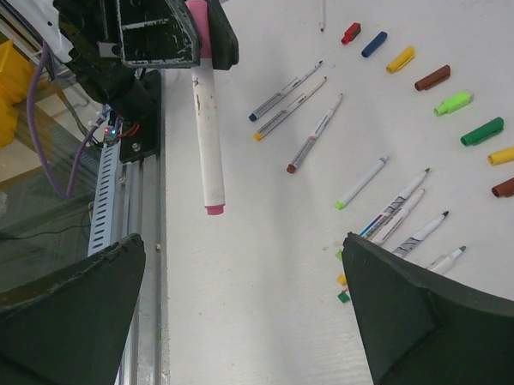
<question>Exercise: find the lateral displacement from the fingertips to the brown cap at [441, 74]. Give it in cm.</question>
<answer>right: 23.0</answer>
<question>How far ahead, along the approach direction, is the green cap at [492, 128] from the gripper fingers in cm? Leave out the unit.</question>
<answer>19.3</answer>
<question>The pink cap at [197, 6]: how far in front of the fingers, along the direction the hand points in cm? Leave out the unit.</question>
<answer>11.6</answer>
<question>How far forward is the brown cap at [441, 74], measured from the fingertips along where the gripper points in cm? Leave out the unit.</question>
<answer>28.4</answer>
